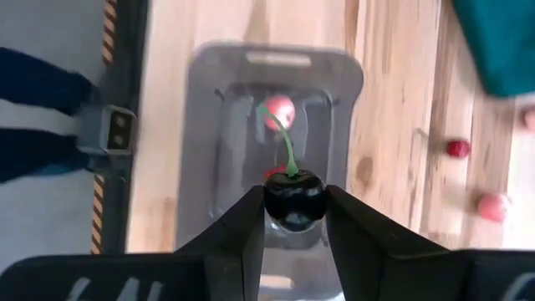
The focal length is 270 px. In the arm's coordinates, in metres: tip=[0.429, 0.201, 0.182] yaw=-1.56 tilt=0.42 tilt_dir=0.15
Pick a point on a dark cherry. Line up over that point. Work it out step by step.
Dark cherry: pixel (294, 193)
Spot straight below the gripper: (298, 196)
Gap right in the picture ≈ -0.002 m
Gap up in the picture ≈ 0.002 m
Picture right, in the arm's axes = (cos(yaw), sin(yaw)) = (cos(-1.56), sin(-1.56)) = (0.011, -1.000)
Picture up, in the arm's axes = (-sin(yaw), cos(yaw)) = (1.000, 0.011)
Move = gap right × picture right + gap up × picture up = -0.002 × (0.011, -1.000) + 0.002 × (1.000, 0.011) = (0.002, 0.002) m
New position = tip + move = (0.429, 0.201) + (0.002, 0.002) = (0.431, 0.203) m
Length of the move = √(0.002² + 0.002²) = 0.003 m
Lined up before the move (within 0.02 m)? 0.003 < 0.02, so yes
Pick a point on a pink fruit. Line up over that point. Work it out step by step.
Pink fruit: pixel (495, 203)
Spot straight below the gripper: (298, 196)
Gap right in the picture ≈ 0.204 m
Gap up in the picture ≈ -0.025 m
Picture right, in the arm's axes = (cos(yaw), sin(yaw)) = (cos(-1.56), sin(-1.56)) = (0.011, -1.000)
Picture up, in the arm's axes = (-sin(yaw), cos(yaw)) = (1.000, 0.011)
Move = gap right × picture right + gap up × picture up = 0.204 × (0.011, -1.000) + (-0.025) × (1.000, 0.011) = (-0.023, -0.204) m
New position = tip + move = (0.429, 0.201) + (-0.023, -0.204) = (0.406, -0.003) m
Length of the move = √((-0.023)² + (-0.204)²) = 0.205 m
Lined up before the move (within 0.02 m)? 0.205 ≥ 0.02, so no
